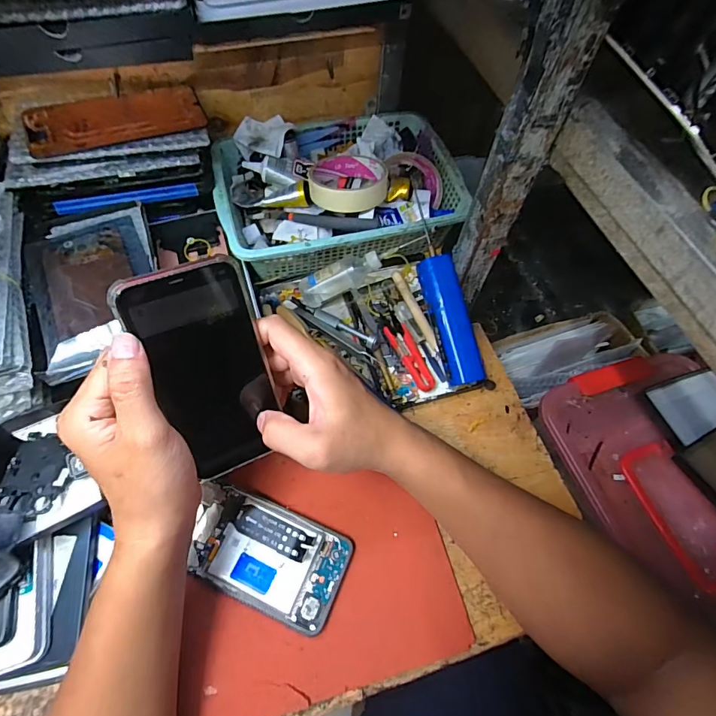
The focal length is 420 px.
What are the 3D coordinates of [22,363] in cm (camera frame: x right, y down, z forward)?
(-26.3, 0.5, 32.3)

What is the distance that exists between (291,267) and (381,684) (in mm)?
390

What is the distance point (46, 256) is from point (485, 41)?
44.9 centimetres

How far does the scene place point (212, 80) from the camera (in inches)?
17.43

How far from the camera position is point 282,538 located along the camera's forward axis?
0.35 meters

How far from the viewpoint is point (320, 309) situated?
0.47m

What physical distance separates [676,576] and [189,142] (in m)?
0.61

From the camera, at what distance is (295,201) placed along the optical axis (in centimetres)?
48.0

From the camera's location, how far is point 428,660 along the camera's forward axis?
1.059 feet

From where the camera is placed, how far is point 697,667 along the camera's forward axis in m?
0.26

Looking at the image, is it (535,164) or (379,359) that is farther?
(379,359)

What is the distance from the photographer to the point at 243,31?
360mm

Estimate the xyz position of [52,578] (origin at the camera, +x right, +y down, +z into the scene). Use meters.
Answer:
(-0.236, 0.171, 0.318)

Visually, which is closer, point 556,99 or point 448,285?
point 556,99

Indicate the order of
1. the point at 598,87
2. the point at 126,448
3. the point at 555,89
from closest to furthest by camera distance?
the point at 126,448
the point at 555,89
the point at 598,87

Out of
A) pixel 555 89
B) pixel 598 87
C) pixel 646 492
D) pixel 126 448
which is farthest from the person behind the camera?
pixel 646 492

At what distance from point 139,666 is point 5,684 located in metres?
0.15

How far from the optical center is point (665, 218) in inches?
9.53

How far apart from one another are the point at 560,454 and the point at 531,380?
115 millimetres

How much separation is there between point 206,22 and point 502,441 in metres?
0.45

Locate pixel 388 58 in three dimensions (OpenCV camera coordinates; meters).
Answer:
(0.034, -0.334, 0.473)

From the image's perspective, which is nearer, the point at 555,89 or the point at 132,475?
the point at 132,475

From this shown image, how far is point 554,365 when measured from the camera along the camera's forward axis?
0.53m
